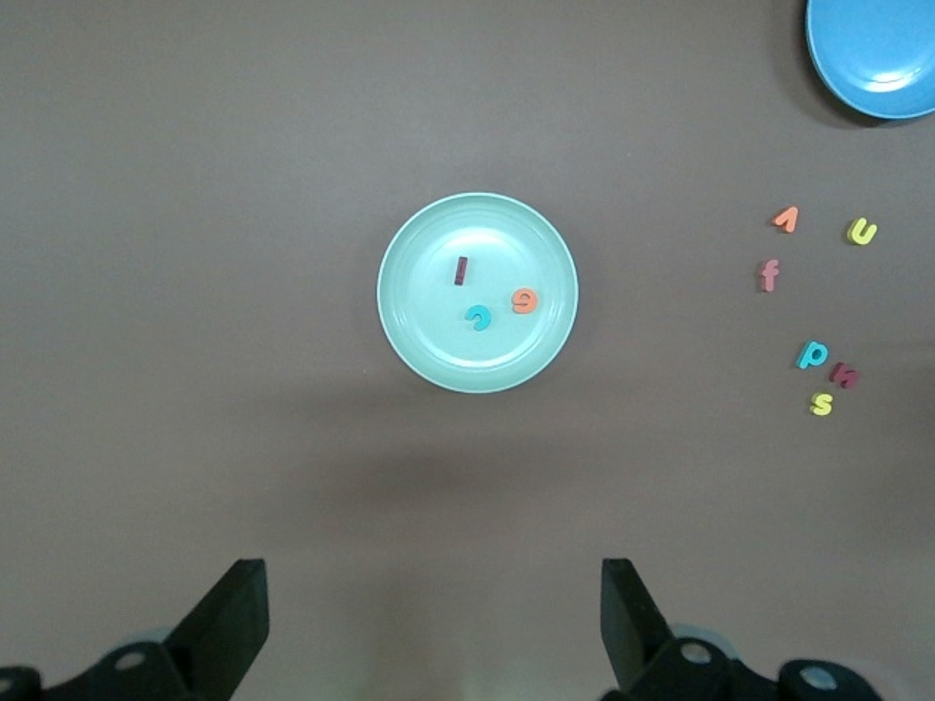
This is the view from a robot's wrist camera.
> Looking at the green plate located at (424, 329), how wide is it? [cm] Answer in JSON.
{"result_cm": 19.8}
> For this image, determine the depth of the green plate located at (424, 329). [cm] Answer in JSON.
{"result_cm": 57.8}
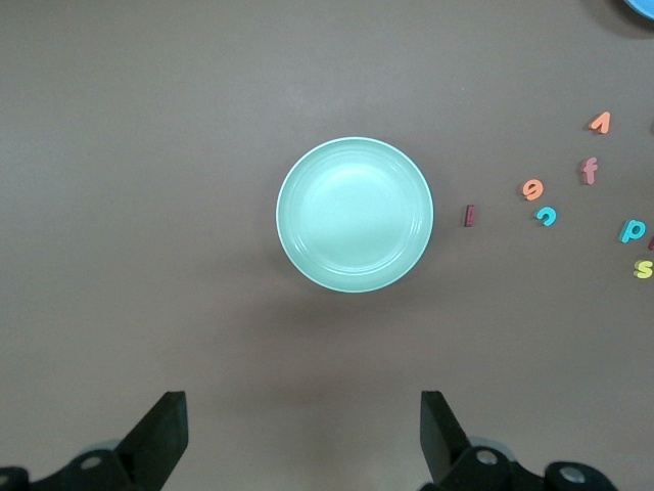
> For this image, determine the depth of the green plate located at (354, 215). [cm] Answer in JSON.
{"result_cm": 51.8}
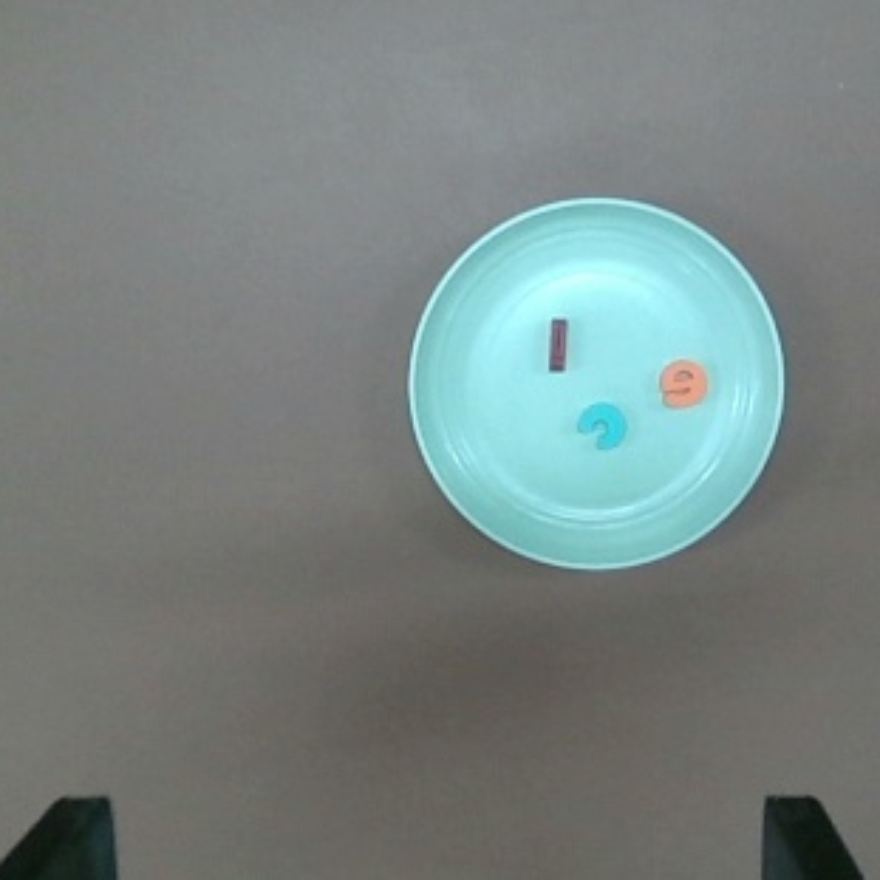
> For this image, determine the depth of the green plate located at (505, 468). [cm] Answer in JSON.
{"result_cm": 60.2}
